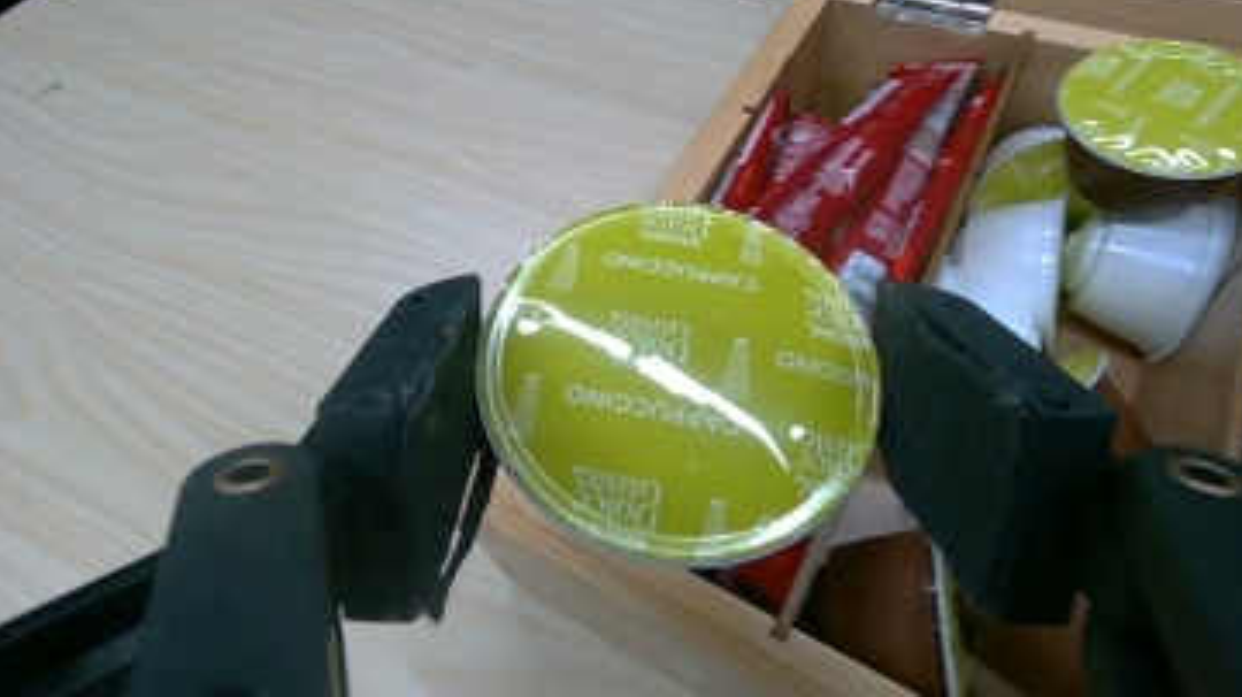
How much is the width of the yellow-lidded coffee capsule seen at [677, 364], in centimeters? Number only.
4.9
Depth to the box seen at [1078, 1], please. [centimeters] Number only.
24.4
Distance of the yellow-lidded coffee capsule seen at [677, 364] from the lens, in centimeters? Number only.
9.2
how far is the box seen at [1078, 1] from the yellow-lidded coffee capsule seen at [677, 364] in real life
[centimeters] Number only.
23.5
